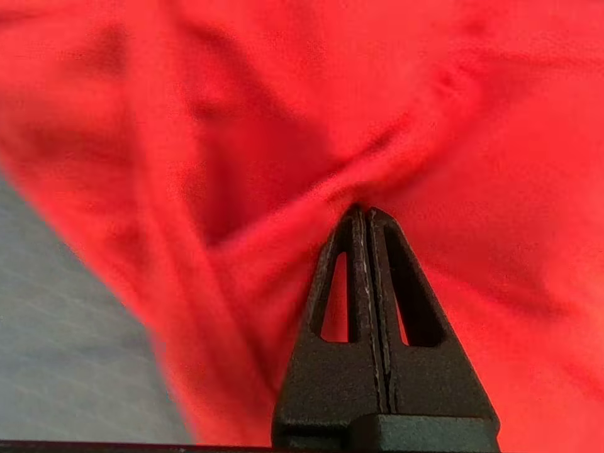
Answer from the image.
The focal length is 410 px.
### distance camera pixel (331, 396)
7.2 cm

### distance camera pixel (572, 150)
12.4 cm

### distance camera pixel (180, 389)
11.9 cm

### distance camera pixel (39, 341)
12.0 cm

### distance camera pixel (366, 129)
12.0 cm

### distance camera pixel (309, 392)
7.2 cm

### What is the depth value of pixel (438, 163)?
12.5 cm

